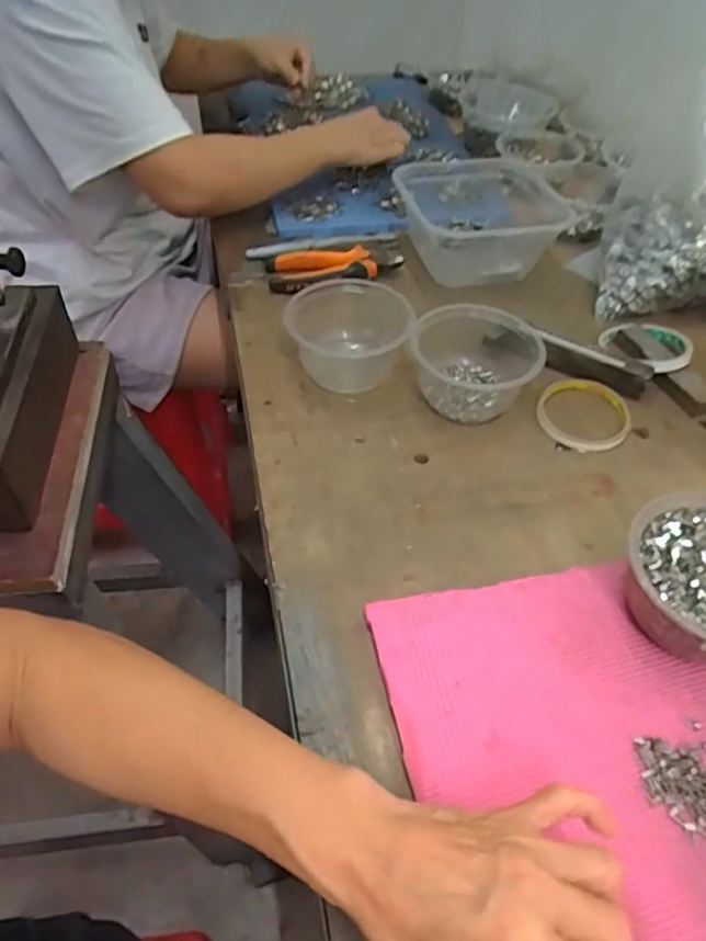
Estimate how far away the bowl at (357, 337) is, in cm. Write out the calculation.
Edge pixels: (283, 321), (414, 321)
Physical size across the view: about 12.2 cm
Size in pixels = 414 - 283 = 131 px
Focal length: about 630 px
Depth = focal length * physical size / size in pixels = 630 * 12.2 / 131 = 58.7 cm
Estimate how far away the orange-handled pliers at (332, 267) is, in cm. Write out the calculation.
Edge pixels: (267, 279), (402, 256)
Physical size across the view: about 15.4 cm
Size in pixels = sqrt((402 - 267)^2 + (279 - 256)^2) = 137 px
Depth = focal length * physical size / size in pixels = 630 * 15.4 / 137 = 70.8 cm
